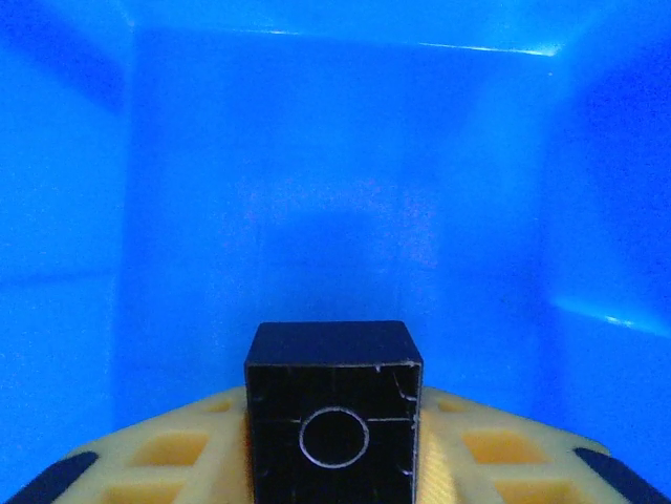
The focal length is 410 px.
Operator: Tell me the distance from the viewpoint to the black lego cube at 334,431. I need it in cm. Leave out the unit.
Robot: 7.7
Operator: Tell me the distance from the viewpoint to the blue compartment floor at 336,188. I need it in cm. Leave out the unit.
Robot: 12.3
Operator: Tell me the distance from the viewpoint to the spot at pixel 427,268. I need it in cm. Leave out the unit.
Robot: 12.3
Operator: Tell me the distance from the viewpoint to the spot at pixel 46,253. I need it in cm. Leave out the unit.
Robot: 9.3
